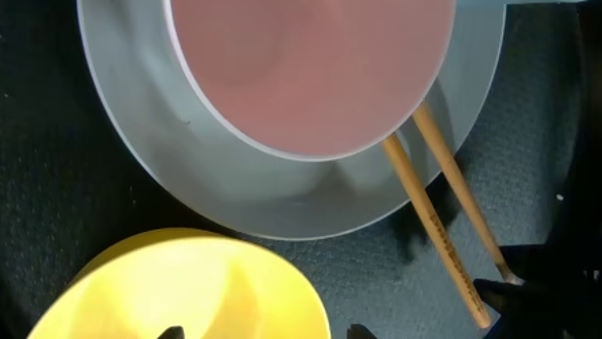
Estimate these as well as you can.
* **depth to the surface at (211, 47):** 7.2 in.
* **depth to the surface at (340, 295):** 9.5 in.
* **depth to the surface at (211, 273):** 7.9 in.
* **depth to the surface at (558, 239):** 11.8 in.
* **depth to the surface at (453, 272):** 8.9 in.
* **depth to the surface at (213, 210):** 7.3 in.
